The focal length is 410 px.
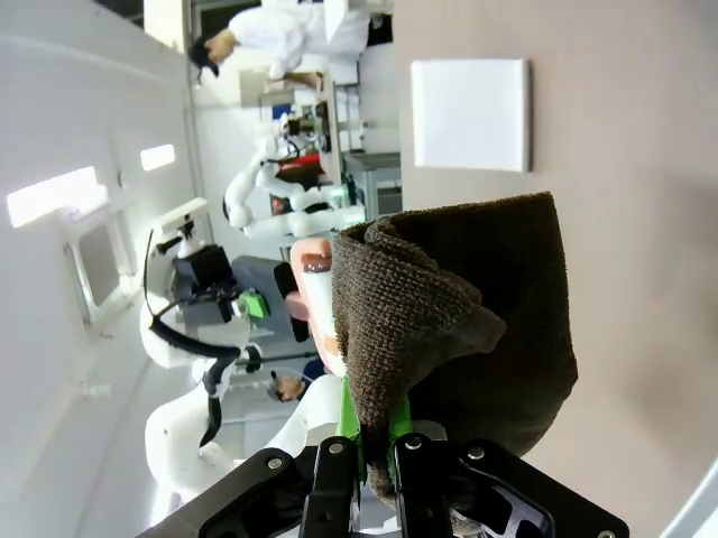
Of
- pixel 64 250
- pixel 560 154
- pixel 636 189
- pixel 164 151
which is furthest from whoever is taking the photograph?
pixel 164 151

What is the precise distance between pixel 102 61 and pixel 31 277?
203.0cm

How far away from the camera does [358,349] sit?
121mm

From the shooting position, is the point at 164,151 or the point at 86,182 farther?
the point at 164,151

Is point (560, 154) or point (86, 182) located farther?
point (86, 182)

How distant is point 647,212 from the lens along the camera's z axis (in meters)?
0.216

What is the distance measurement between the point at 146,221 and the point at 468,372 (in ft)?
13.318

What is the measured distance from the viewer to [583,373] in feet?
0.998

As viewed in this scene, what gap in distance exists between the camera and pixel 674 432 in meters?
0.195

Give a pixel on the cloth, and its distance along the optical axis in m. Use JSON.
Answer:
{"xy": [461, 326], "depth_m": 0.114}

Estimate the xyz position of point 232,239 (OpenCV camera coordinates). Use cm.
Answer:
(-188.8, -56.0, 591.3)

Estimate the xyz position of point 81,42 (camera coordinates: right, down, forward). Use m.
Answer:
(-2.092, -1.768, 2.191)

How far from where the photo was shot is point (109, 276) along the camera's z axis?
2706mm

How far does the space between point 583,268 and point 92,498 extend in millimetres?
2759

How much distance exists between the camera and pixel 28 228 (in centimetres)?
174.2

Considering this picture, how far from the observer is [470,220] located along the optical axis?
0.131 metres

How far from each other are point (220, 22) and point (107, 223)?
4.039 m

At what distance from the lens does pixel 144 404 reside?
2939 mm
